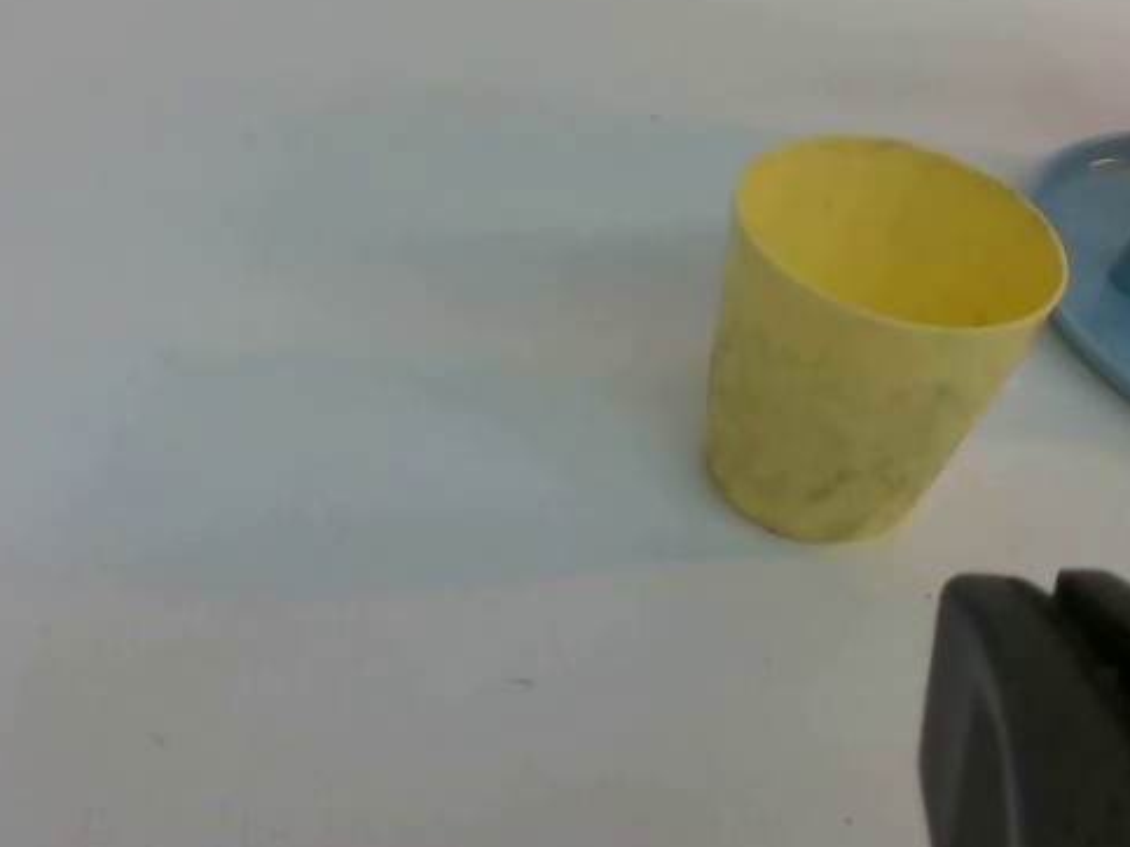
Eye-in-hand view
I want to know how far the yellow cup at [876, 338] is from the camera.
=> 12.4 inches
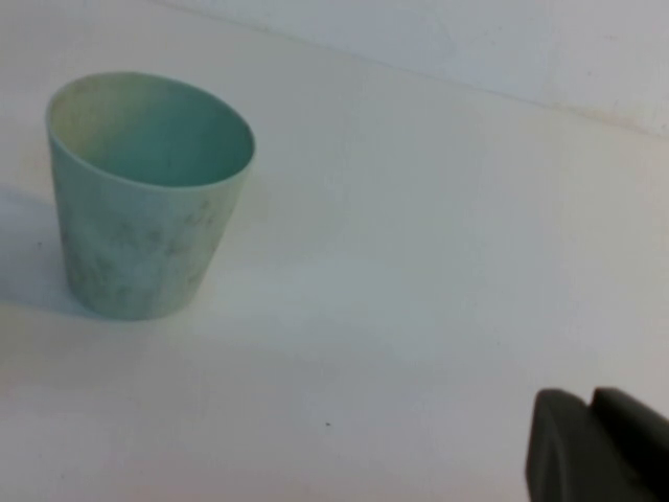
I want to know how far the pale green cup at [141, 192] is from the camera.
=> 8.8 inches
